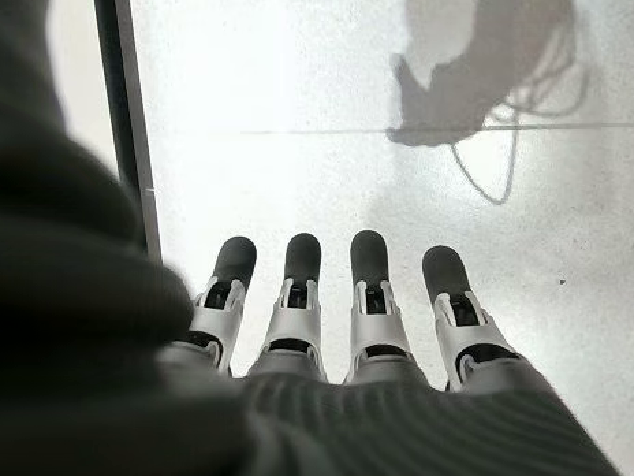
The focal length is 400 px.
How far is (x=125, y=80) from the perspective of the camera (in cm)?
59.6

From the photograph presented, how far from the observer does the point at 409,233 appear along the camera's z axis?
542 millimetres

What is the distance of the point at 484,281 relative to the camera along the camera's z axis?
1.713ft

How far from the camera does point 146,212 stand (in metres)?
0.623
